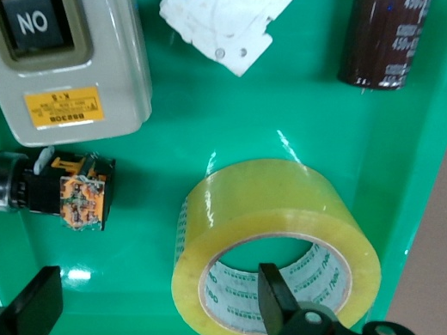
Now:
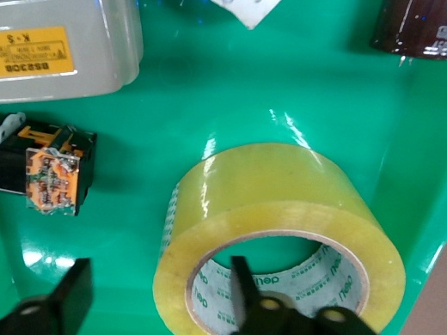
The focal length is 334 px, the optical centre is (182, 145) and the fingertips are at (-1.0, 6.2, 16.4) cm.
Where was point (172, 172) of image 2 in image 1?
[181, 188]
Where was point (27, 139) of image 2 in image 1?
[58, 169]
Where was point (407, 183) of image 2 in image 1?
[379, 186]
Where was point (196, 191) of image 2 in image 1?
[202, 203]
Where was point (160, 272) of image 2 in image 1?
[177, 274]
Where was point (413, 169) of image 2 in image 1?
[383, 174]
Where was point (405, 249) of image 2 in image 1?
[380, 242]
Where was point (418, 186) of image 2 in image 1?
[387, 189]
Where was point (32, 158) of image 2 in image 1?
[65, 185]
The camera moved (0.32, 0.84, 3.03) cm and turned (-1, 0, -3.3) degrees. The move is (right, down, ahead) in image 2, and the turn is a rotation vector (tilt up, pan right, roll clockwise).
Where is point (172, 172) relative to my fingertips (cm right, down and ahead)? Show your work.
In image 1: (181, 188)
Lens distortion: small
Without the rotation = (181, 188) rotated by (1, 0, 3.3) degrees = (179, 182)
Parallax in y = 182 - 172 = 10 px
Pixels from centre = 182 - 145 = 37 px
Depth = (focal length · move down - pixels from centre · move ahead) / parallax = (334 · 0.84 - 37 · 3.03) / 10 = (280.56 - 112.11) / 10 = 168.45 / 10 = 16.8 cm
Right of the camera = (x - centre x) · depth / focal length = (172 - 182) · 16.8 / 334 = -0.5 cm
Down from the camera = (y - centre y) · depth / focal length = (172 - 145) · 16.8 / 334 = 1.4 cm
From the fingertips = (right, down, depth) - fingertips = (-0.5, 1.4, 16.8) - (-1.0, 6.2, 16.4) = (0.5, -4.8, 0.4) cm
Would closing now pinch that exact spot? no
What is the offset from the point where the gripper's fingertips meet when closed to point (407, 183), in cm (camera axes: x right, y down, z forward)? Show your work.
In image 1: (379, 186)
Lens distortion: small
Without the rotation = (379, 186) rotated by (1, 0, 3.3) degrees = (376, 191)
Parallax in x = 376 - 407 = -31 px
Pixels from centre = 376 - 182 = 194 px
Depth = (focal length · move right - pixels from centre · move ahead) / parallax = (334 · 0.32 - 194 · 3.03) / (-31) = (106.88 - 587.82) / (-31) = -480.94 / (-31) = 15.5 cm
Right of the camera = (x - centre x) · depth / focal length = (407 - 182) · 15.5 / 334 = 10.4 cm
Down from the camera = (y - centre y) · depth / focal length = (183 - 145) · 15.5 / 334 = 1.8 cm
From the fingertips = (right, down, depth) - fingertips = (10.4, 1.8, 15.5) - (-1.0, 6.2, 16.4) = (11.4, -4.4, -0.9) cm
Would closing now pinch that exact spot? no
